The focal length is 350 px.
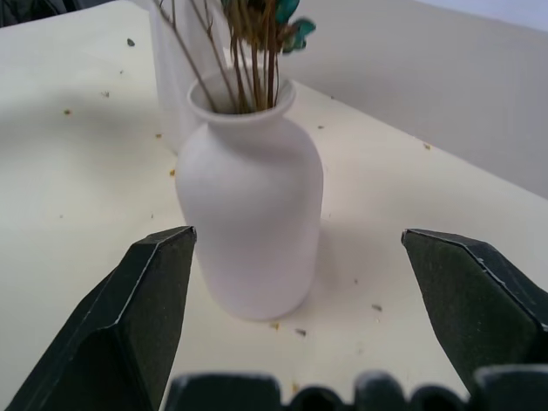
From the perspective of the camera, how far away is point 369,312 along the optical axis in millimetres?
229

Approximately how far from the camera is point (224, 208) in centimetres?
15.7

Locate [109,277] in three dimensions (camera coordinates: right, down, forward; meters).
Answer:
(-0.032, 0.014, 0.066)

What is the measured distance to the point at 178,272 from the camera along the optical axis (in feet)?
0.284

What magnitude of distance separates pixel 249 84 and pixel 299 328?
15.2 cm

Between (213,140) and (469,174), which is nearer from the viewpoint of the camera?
(213,140)

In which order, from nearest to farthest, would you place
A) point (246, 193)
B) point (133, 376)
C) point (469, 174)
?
point (133, 376)
point (246, 193)
point (469, 174)

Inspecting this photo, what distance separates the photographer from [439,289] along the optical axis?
3.32 inches

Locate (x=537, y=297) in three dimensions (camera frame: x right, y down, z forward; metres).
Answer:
(0.048, 0.017, 0.062)

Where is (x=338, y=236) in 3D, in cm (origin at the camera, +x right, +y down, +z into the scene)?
(5.1, 2.5, 27.2)

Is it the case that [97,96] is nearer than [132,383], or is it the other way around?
[132,383]

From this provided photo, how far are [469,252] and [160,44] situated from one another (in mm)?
268

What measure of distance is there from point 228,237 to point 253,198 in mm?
25

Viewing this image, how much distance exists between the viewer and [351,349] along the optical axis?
0.697 feet

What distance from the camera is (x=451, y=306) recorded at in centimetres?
7.9

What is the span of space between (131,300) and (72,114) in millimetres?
433

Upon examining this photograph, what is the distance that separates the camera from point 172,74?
0.277 m

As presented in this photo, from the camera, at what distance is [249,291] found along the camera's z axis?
19.3cm

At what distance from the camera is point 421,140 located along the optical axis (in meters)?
0.368

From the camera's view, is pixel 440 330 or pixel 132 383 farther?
pixel 440 330

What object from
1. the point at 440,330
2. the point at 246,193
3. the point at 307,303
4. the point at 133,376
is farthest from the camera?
the point at 307,303

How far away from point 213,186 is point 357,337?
0.449 ft

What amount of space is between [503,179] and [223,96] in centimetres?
29.2
